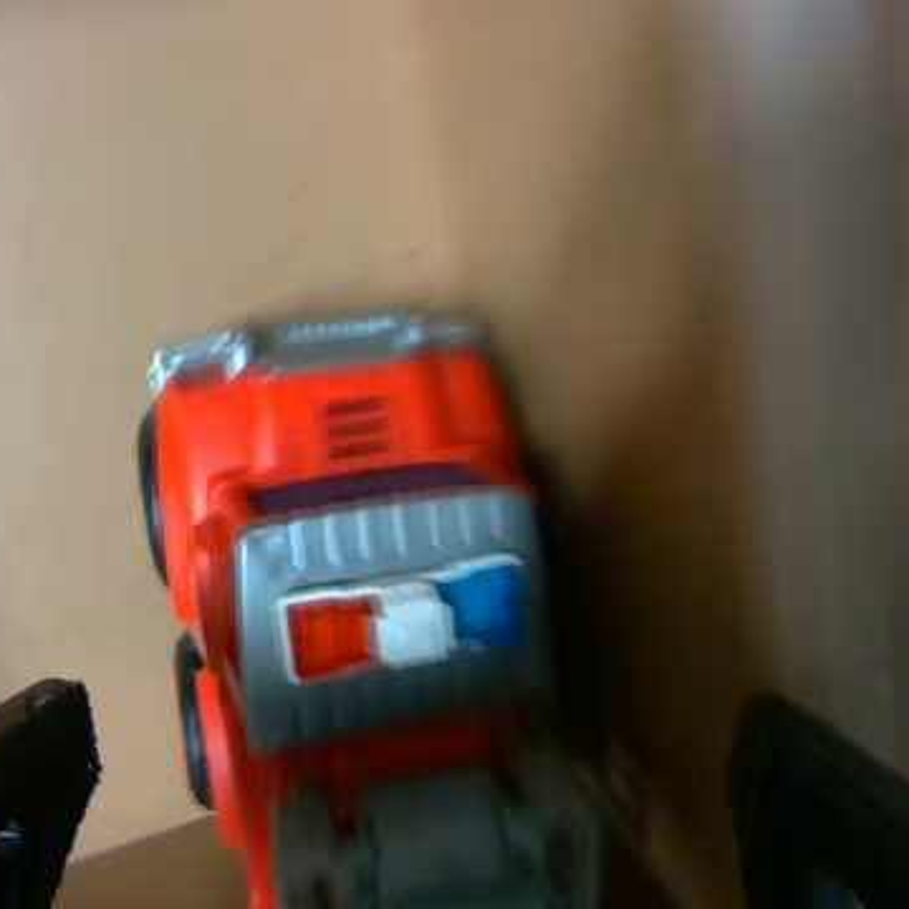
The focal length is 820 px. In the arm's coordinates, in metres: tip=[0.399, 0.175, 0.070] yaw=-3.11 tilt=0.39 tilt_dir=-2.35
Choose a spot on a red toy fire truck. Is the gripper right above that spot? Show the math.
Red toy fire truck: pixel (339, 493)
Going straight down, the gripper lands at: (369, 696)
Error right in the picture: about -0.002 m
Error up in the picture: about 0.025 m
Picture right, in the arm's axes = (cos(yaw), sin(yaw)) = (cos(-3.11), sin(-3.11)) = (-1.000, -0.032)
Picture up, in the arm's axes = (-sin(yaw), cos(yaw)) = (0.032, -1.000)
Move = error right * picture right + error up * picture up = -0.002 * (-1.000, -0.032) + 0.025 * (0.032, -1.000) = (0.003, -0.025) m
Goal = tip + move = (0.399, 0.175) + (0.003, -0.025) = (0.402, 0.150) m
Distance to move = sqrt(0.003^2 + (-0.025)^2) = 0.025 m
Lined up (within 0.02 m)? 0.025 >= 0.02, so no
